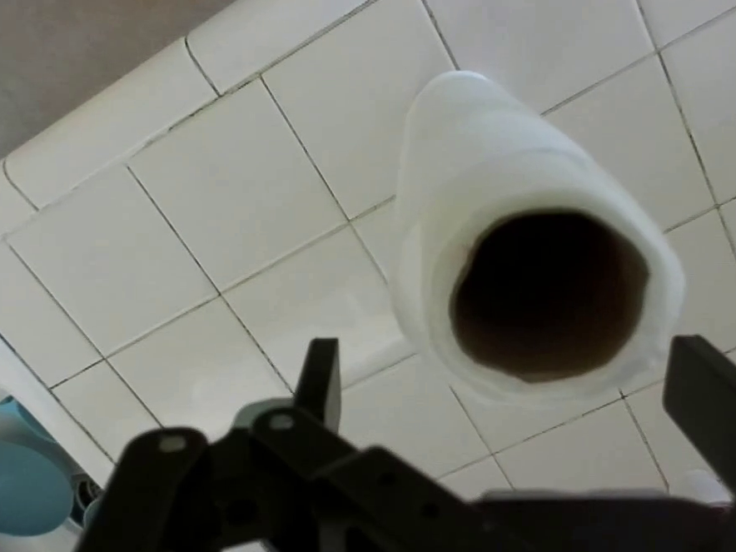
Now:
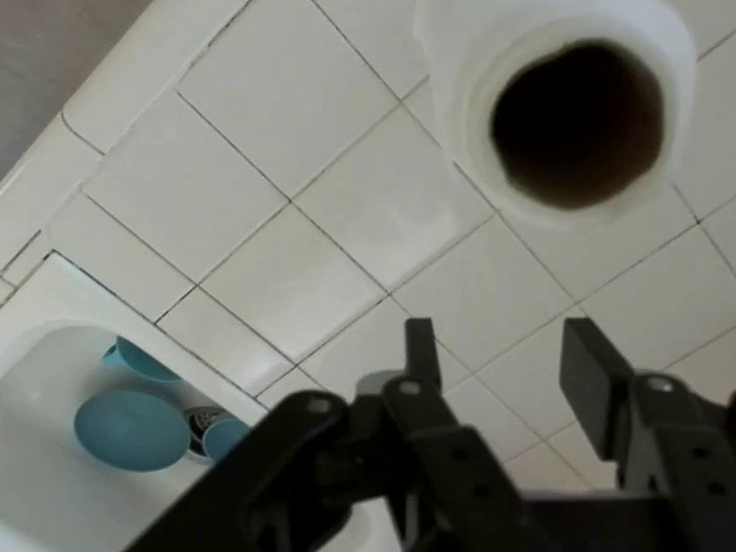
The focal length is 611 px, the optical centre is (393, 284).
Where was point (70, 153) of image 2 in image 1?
[2, 201]
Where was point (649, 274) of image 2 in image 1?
[570, 439]
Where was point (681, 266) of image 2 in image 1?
[602, 437]
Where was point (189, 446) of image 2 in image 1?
[70, 513]
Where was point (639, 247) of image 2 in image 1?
[562, 411]
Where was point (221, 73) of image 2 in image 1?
[176, 158]
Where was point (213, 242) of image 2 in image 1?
[131, 319]
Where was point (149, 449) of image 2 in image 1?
[25, 511]
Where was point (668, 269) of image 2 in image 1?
[589, 438]
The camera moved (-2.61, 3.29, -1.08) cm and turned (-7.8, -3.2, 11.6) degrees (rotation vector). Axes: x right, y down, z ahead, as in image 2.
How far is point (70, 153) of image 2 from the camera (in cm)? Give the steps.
Same point in image 1: (2, 201)
Lens distortion: small
Without the rotation = (2, 201) rotated by (7.8, 3.2, -11.6) degrees = (25, 196)
Shift in x = 25 - 70 = -45 px
Pixels from centre = 25 - 393 = -368 px
Depth = (focal length * move right - pixels from centre * move ahead) / shift = (611 * (-2.61) - (-368) * (-1.08)) / (-45) = (-1594.71 - 397.44) / (-45) = -1992.15 / (-45) = 44.3 cm
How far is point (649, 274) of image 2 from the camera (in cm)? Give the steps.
Same point in image 1: (570, 439)
Lens distortion: small
Without the rotation = (570, 439) rotated by (7.8, 3.2, -11.6) degrees = (623, 314)
Shift in y = 314 - 274 = 40 px
Pixels from centre = 314 - 284 = 30 px
Depth = (focal length * move down - pixels from centre * move ahead) / shift = (611 * 3.29 - 30 * (-1.08)) / 40 = (2010.19 - (-32.4)) / 40 = 2042.59 / 40 = 51.1 cm
